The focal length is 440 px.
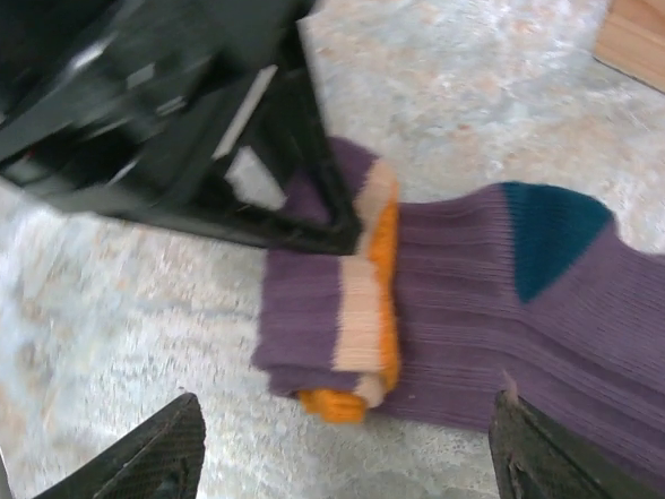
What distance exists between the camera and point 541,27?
23.1 cm

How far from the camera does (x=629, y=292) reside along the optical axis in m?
0.143

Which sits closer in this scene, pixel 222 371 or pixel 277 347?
pixel 277 347

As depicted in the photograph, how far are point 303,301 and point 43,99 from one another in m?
0.088

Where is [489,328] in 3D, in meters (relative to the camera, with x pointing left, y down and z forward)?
(-0.052, 0.026, 0.145)

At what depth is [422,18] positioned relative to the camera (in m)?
0.249

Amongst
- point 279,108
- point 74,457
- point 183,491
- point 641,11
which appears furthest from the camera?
point 641,11

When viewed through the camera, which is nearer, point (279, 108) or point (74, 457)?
point (279, 108)

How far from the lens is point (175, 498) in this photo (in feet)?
0.268

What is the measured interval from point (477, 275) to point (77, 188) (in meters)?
0.120

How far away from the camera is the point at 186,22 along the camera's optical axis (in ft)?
0.212

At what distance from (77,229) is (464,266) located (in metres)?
0.176

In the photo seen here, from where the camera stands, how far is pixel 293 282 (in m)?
0.142

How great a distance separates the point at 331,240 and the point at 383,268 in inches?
0.79

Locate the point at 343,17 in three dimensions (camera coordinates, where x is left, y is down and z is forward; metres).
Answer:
(-0.006, -0.136, 0.261)

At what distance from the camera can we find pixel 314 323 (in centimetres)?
13.3

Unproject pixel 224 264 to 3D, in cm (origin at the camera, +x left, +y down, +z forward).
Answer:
(4.5, 0.6, 18.7)

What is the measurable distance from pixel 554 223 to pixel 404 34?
15.0 centimetres

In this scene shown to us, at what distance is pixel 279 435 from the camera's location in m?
0.149

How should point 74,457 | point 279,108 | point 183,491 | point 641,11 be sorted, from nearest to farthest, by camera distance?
1. point 183,491
2. point 279,108
3. point 74,457
4. point 641,11

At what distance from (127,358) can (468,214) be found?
140 millimetres

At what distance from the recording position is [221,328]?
17.2cm

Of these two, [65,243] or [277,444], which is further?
[65,243]
